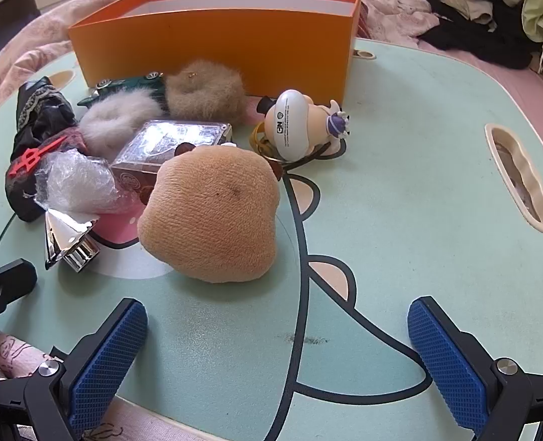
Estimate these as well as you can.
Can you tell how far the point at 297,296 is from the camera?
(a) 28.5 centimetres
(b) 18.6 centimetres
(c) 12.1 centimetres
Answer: c
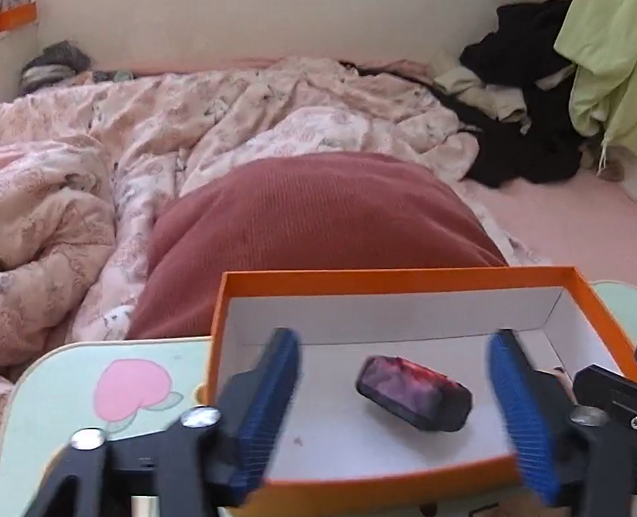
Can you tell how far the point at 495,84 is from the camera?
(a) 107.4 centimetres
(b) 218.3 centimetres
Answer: a
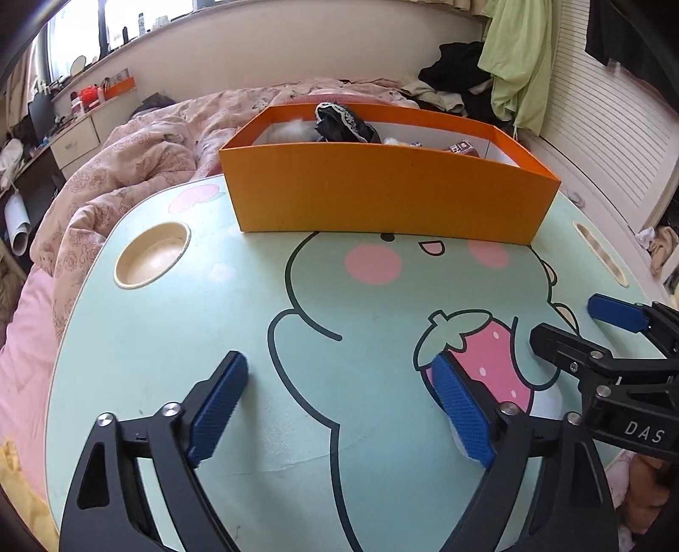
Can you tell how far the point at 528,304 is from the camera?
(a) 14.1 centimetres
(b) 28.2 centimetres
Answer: a
